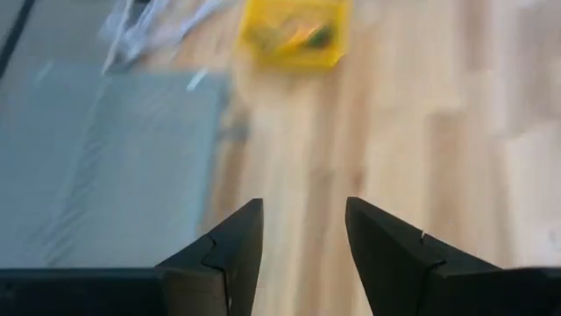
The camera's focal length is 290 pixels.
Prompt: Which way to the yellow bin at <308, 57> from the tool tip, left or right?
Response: right

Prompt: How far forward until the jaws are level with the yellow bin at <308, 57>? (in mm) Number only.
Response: 346

